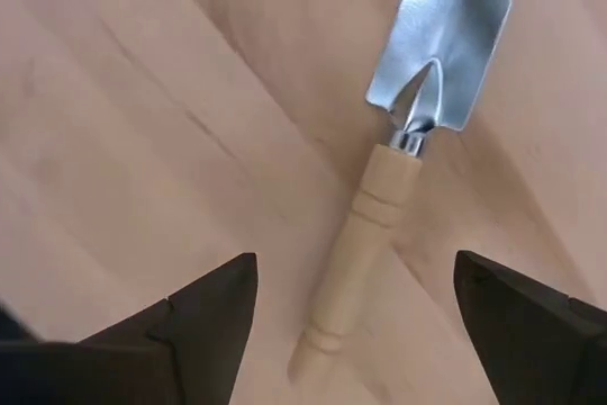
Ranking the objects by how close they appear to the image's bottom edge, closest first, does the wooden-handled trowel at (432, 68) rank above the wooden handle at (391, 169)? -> no
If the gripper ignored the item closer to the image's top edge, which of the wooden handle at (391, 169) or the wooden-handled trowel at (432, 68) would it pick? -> the wooden handle
